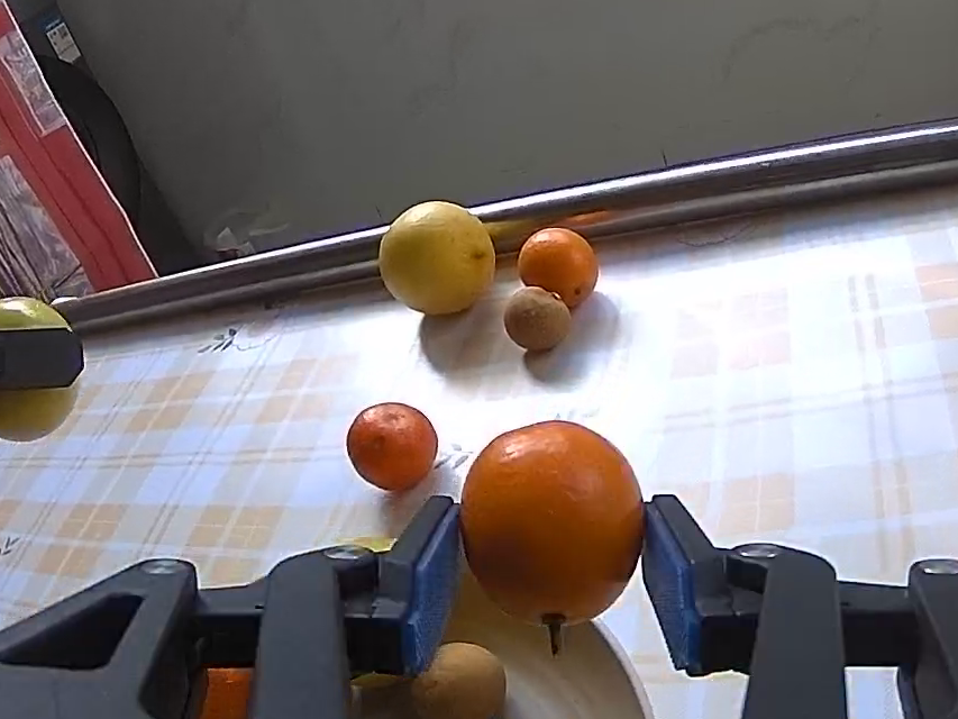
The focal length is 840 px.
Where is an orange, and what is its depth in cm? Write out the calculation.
Location: (553, 534)
Edges: (481, 450), (623, 591)
Span in the image = √((623 - 481)² + (591 - 450)²) = 200 px
Actual span ≈ 3.4 cm
Depth = focal length × actual span / span in the image = 840 × 3.4 / 200 = 14.3 cm
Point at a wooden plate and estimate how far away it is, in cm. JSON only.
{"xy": [609, 691], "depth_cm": 20.6}
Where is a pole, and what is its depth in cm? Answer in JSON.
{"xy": [890, 140], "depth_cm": 37.5}
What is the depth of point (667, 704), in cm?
21.8
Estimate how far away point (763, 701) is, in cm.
6.4
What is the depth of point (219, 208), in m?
1.746
